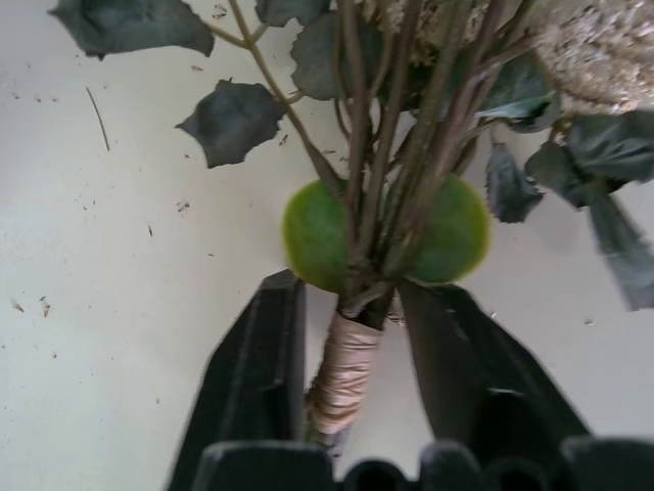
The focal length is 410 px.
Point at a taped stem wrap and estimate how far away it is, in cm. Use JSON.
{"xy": [343, 372], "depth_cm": 9.4}
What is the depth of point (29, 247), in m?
0.124
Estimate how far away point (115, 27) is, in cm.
8.3
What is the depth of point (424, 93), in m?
0.079
